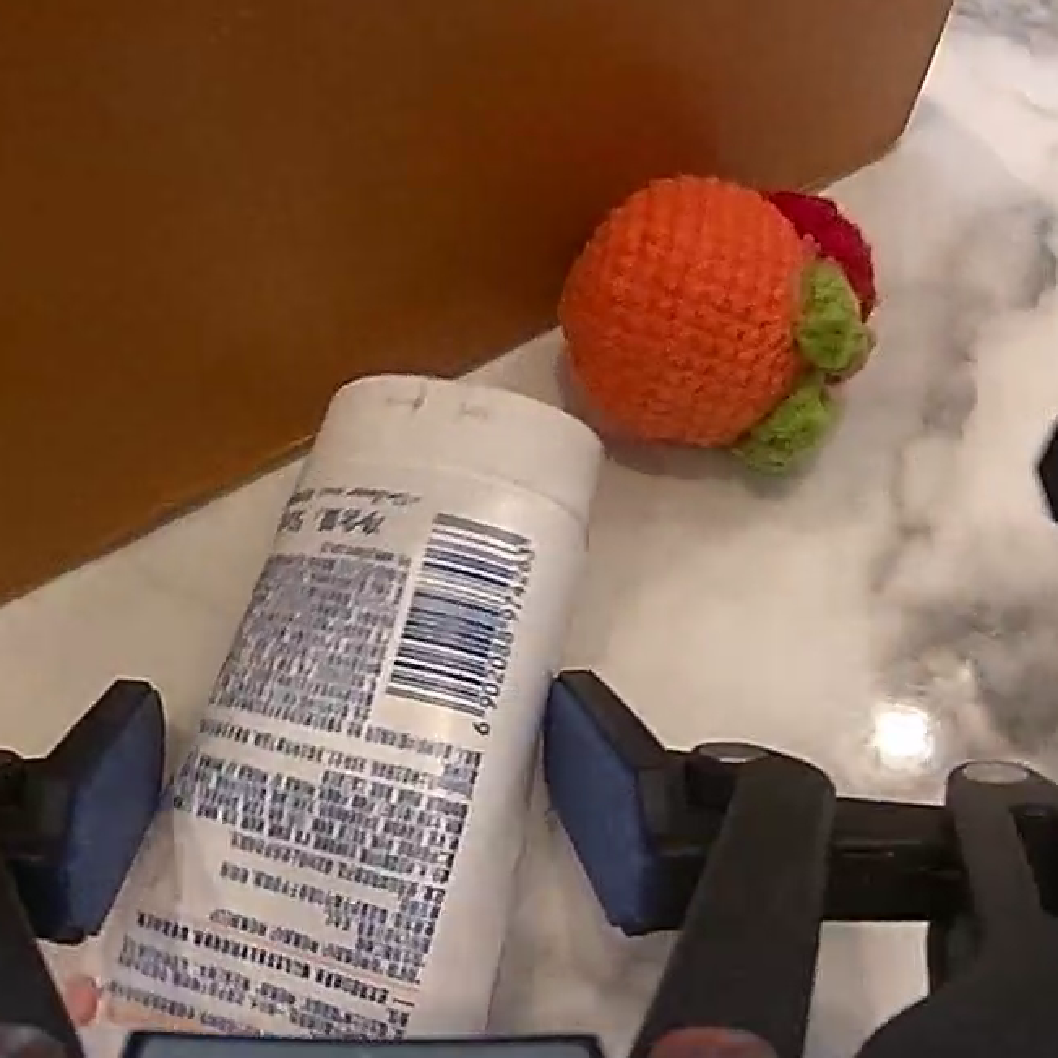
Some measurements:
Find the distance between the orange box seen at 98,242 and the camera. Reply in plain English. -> The orange box seen at 98,242 appears at a camera distance of 135 mm.
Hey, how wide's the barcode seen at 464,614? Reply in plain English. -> To fit around the barcode seen at 464,614, the fingers should spread 12 mm.
